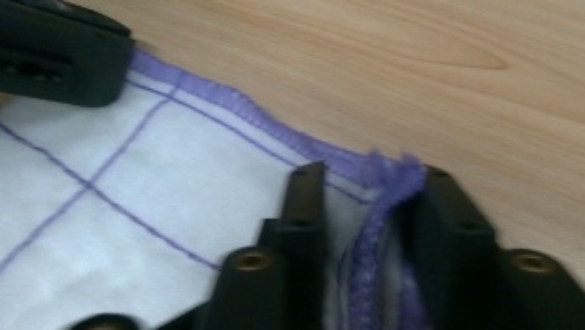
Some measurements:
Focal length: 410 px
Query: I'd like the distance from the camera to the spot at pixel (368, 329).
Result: Depth: 8cm.
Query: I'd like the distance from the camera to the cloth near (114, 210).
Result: 10cm.
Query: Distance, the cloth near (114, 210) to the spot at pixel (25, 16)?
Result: approx 6cm
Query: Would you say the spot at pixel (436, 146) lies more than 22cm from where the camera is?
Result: No
